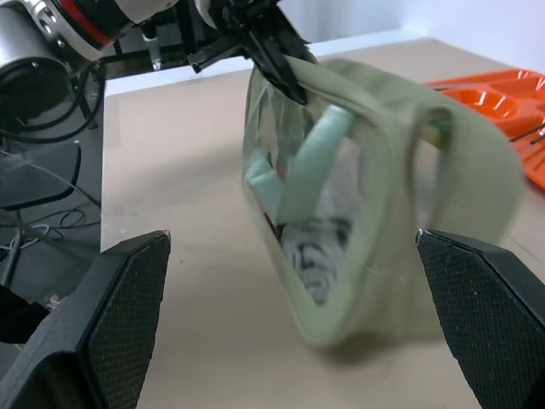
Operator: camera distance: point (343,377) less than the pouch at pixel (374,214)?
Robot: nope
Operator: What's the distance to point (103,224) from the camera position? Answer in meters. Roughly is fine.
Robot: 0.40 m
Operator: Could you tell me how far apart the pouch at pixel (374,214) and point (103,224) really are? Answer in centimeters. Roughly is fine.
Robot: 32 cm
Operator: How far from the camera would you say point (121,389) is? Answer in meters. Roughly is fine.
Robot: 0.07 m
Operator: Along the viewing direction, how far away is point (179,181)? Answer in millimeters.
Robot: 461 mm
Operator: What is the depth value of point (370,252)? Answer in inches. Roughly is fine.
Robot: 8 in
